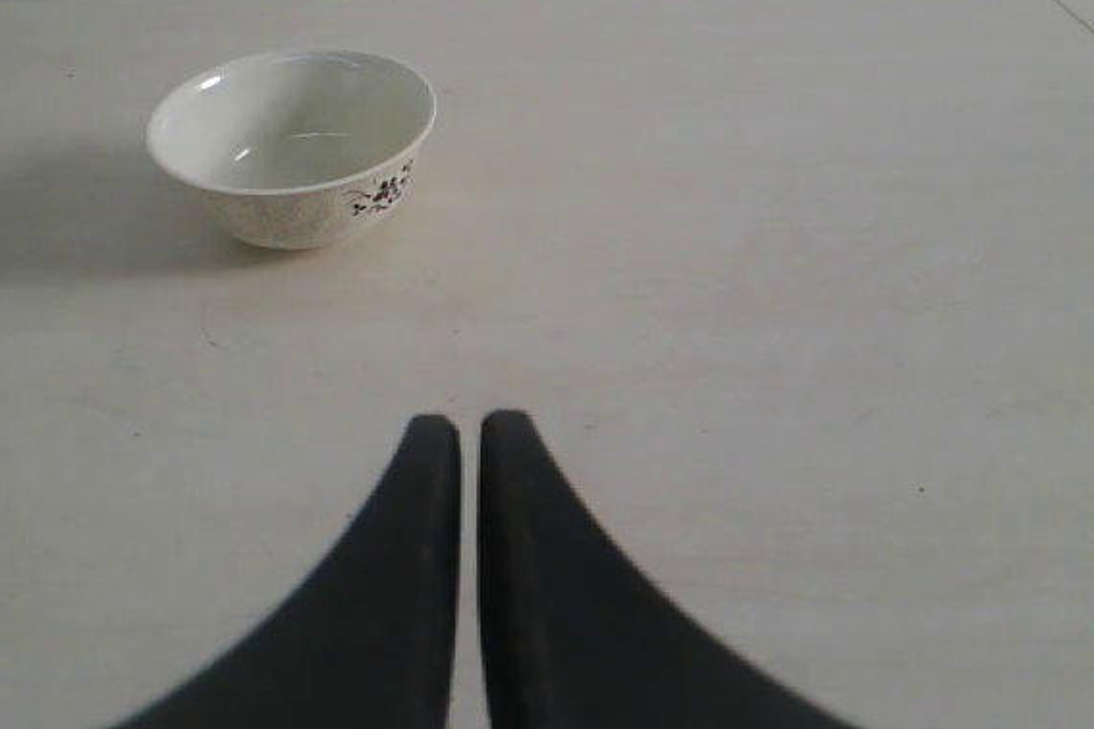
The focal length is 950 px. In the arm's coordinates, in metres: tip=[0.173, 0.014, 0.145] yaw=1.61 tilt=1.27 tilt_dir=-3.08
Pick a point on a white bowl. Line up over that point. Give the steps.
White bowl: at (296, 145)
Where the gripper would land: below the picture
Offset right in the picture ≈ -0.092 m
Offset up in the picture ≈ 0.323 m
Picture right, in the arm's axes = (cos(yaw), sin(yaw)) = (cos(1.61), sin(1.61)) = (-0.039, 0.999)
Picture up, in the arm's axes = (-sin(yaw), cos(yaw)) = (-0.999, -0.039)
Move = offset right × picture right + offset up × picture up = -0.092 × (-0.039, 0.999) + 0.323 × (-0.999, -0.039) = (-0.319, -0.105) m
New position = tip + move = (0.173, 0.014) + (-0.319, -0.105) = (-0.146, -0.091) m
Distance to move = √((-0.319)² + (-0.105)²) = 0.336 m
Lined up before the move (within 0.02 m)? 0.336 ≥ 0.02, so no
